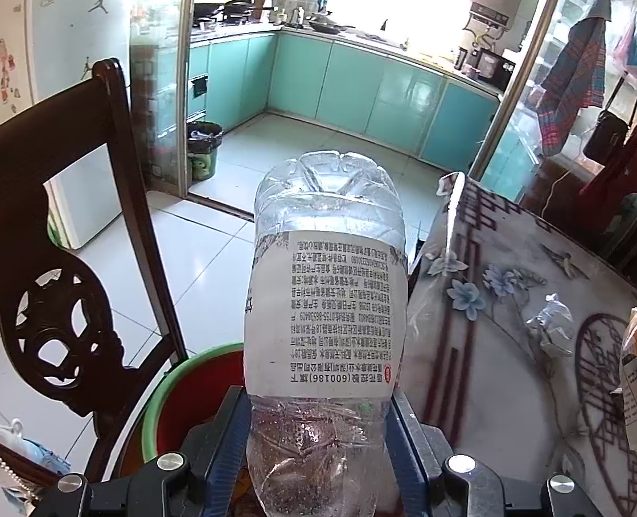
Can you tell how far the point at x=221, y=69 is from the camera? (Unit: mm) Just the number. 1904
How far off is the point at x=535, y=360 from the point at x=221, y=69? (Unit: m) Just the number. 2.200
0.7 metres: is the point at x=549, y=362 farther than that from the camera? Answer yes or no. No.
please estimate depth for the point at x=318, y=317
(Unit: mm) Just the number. 102
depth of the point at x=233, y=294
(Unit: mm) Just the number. 1323
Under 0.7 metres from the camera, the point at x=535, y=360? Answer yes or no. Yes.
